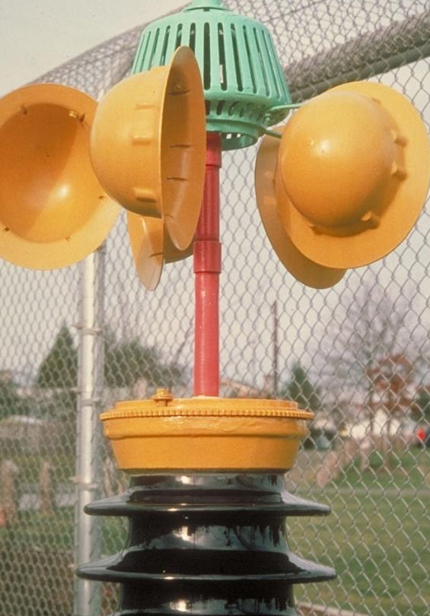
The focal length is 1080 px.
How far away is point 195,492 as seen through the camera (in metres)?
1.17

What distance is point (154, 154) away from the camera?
115 cm

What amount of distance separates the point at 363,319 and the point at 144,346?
912 millimetres

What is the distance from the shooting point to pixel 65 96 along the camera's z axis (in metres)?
1.49

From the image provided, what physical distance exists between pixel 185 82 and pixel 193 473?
436mm

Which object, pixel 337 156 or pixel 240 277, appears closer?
pixel 337 156

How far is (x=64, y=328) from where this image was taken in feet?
14.9

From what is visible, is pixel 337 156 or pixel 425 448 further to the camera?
pixel 425 448

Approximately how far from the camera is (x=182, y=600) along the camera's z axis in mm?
1156

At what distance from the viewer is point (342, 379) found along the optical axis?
5818 mm

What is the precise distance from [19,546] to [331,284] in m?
3.66

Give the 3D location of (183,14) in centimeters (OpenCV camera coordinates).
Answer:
(-4, -37, 138)

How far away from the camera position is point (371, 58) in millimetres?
3036

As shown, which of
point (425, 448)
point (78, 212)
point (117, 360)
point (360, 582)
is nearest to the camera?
point (78, 212)

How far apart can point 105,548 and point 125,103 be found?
4.68m

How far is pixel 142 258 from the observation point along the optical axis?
4.81 feet

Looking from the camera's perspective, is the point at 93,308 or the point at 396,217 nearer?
the point at 396,217

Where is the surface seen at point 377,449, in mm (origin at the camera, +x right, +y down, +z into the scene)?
(697, 610, 4650)

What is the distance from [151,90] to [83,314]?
258 centimetres

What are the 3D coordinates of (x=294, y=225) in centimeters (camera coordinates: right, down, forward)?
(10, -10, 135)

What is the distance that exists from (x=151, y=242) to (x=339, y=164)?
34 centimetres

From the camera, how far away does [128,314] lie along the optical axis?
13.2 ft

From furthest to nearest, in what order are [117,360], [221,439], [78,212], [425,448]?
[117,360]
[425,448]
[78,212]
[221,439]
